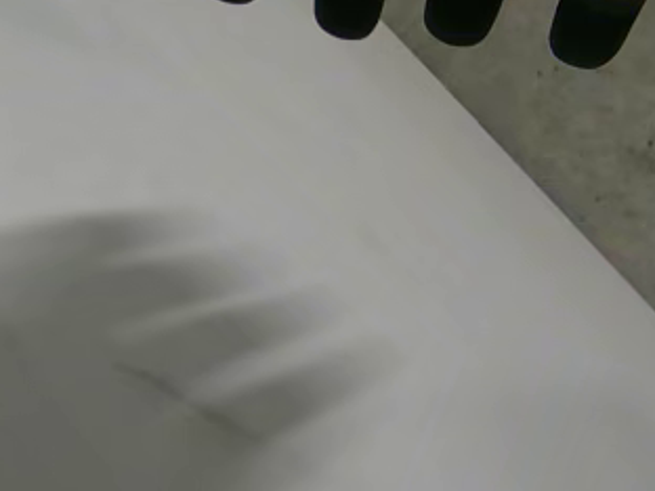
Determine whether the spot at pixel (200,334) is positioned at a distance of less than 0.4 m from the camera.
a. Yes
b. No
a
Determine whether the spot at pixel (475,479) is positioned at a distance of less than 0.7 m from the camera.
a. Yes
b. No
a
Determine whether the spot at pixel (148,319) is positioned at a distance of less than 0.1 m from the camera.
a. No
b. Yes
a
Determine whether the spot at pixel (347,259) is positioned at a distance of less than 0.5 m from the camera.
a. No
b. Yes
b
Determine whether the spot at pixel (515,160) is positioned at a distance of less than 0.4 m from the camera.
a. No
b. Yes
a
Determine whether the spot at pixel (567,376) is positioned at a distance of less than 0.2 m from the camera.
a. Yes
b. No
b
